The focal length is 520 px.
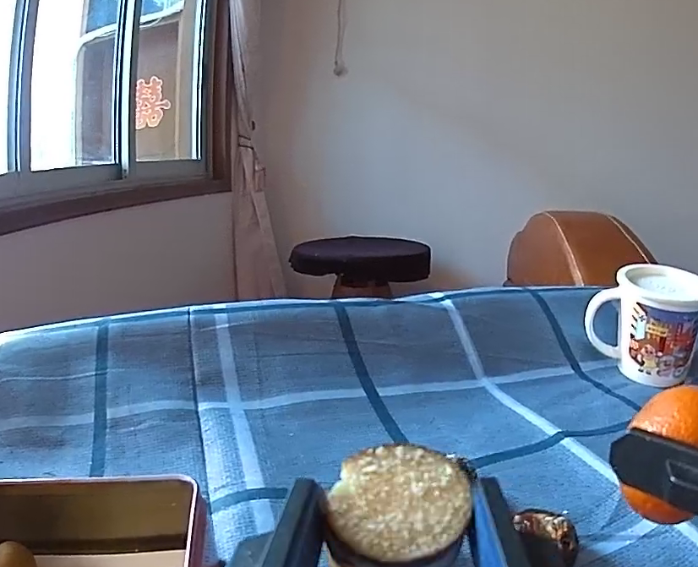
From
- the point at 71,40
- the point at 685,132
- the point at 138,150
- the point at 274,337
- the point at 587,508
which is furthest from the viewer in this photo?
the point at 685,132

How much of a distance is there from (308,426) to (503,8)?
252.4cm

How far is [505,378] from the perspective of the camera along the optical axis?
430 millimetres

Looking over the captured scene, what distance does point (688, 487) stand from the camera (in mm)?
109

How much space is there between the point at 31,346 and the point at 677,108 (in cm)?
274.1

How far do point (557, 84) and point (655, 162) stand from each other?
2.032ft

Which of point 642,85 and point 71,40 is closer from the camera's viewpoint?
point 71,40

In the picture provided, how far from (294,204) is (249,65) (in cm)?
77.2

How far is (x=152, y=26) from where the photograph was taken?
6.245 ft

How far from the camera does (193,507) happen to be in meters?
0.194

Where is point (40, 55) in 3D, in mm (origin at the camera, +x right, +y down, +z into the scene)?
(-956, -741, 1289)

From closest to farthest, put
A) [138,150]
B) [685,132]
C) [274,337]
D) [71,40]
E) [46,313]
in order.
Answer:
[274,337] < [46,313] < [71,40] < [138,150] < [685,132]

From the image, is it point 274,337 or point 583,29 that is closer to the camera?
point 274,337

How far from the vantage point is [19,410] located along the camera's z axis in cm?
32.9

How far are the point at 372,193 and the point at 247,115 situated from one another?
73.7 cm

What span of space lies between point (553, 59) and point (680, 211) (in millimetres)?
990

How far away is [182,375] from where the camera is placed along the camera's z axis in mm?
384

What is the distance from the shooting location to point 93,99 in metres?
1.591

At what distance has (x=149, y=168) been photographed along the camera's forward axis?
1.902 m

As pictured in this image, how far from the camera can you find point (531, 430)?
1.129 feet

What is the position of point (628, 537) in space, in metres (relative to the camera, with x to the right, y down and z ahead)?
(0.149, 0.132, 0.223)

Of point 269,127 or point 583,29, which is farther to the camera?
point 269,127

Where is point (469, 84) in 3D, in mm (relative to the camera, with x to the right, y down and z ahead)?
(563, -989, 2362)
